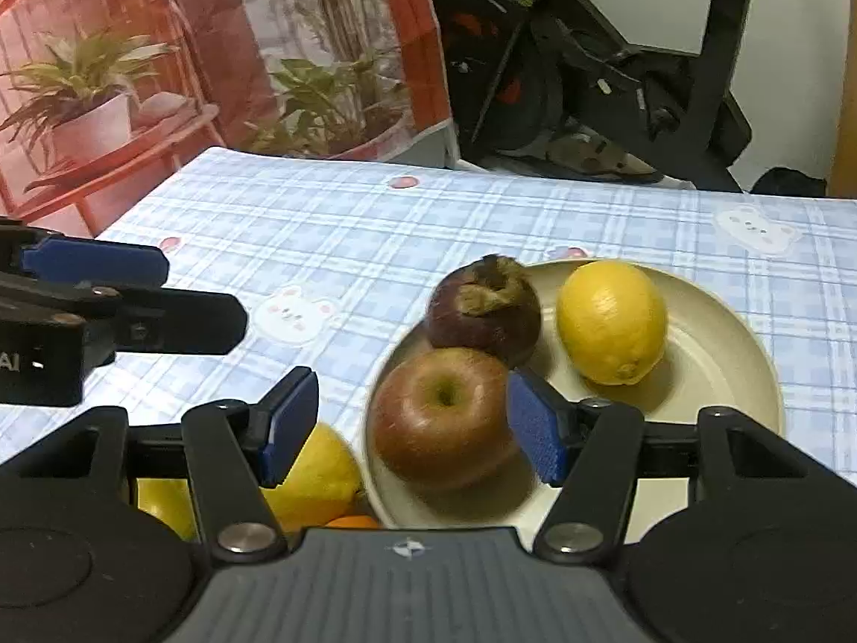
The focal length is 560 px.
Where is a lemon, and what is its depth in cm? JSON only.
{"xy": [613, 319], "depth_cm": 22.6}
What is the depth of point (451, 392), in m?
0.212
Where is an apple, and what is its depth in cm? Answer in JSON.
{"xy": [440, 430], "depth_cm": 20.1}
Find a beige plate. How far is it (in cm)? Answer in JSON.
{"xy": [712, 362], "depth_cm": 23.7}
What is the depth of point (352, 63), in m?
1.019
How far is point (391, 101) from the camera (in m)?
1.097
